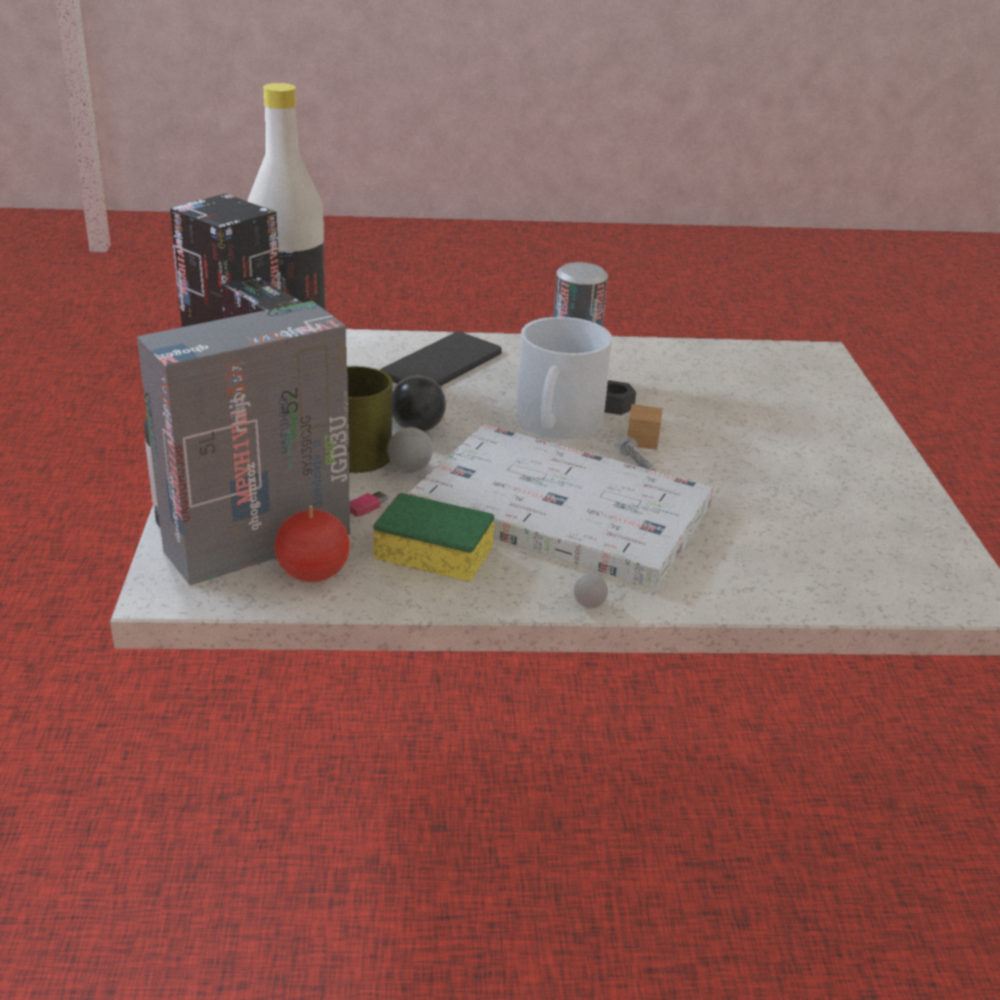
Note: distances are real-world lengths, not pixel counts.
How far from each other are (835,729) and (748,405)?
2.297 ft

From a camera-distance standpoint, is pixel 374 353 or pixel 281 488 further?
pixel 374 353

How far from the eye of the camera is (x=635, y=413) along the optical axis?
3.901 feet

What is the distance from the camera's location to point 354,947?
1.410 m

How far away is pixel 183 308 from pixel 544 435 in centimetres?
37.3

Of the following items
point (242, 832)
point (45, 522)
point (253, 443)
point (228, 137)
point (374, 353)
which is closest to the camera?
point (253, 443)

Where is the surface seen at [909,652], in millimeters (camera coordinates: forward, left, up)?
(978, -336, -125)

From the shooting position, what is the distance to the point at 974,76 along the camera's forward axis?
3527 millimetres

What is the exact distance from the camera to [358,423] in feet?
3.600

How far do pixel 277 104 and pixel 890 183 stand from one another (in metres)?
2.977

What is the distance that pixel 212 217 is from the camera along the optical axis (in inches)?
42.46

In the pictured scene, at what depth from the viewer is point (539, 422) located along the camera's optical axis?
3.933 feet

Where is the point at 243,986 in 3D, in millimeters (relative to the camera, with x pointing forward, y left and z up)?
(1359, 293, -555)

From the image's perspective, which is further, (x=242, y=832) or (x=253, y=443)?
(x=242, y=832)

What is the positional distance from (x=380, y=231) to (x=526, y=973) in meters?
2.541

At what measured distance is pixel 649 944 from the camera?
1435 millimetres

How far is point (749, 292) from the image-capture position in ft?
10.660
